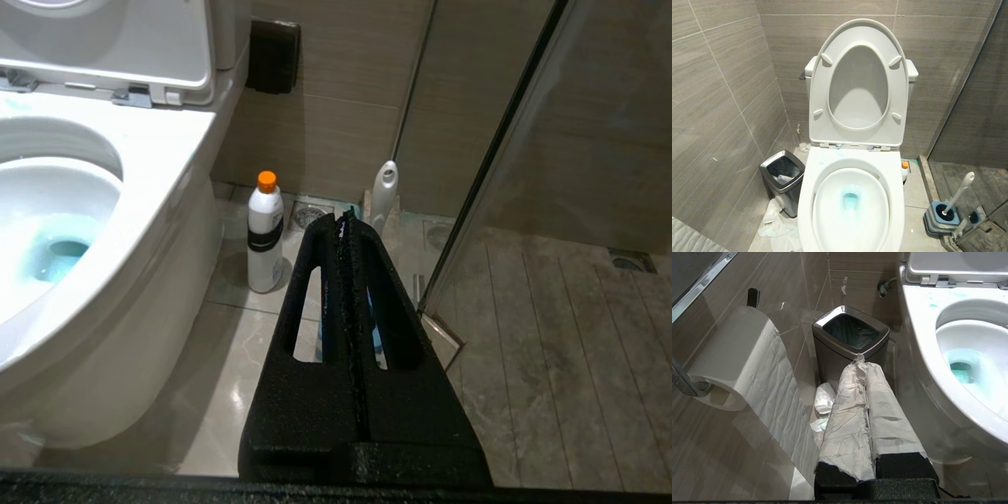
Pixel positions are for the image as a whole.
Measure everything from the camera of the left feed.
Estimate how far the point at x=64, y=343 lies from the orange cap located at x=267, y=181 in the physical scene. I need it in centimetres. Number only.
Answer: 41.8
i need the depth for the orange cap located at x=267, y=181
I need it in centimetres. Number only.
Answer: 72.9
Which has the larger depth value, the bowl located at x=159, y=174 or the point at x=64, y=343?
Answer: bowl located at x=159, y=174
How much deeper does the point at x=203, y=378 sit in the image than the point at x=6, y=250 in centimetres? Number only.
Answer: 17.2
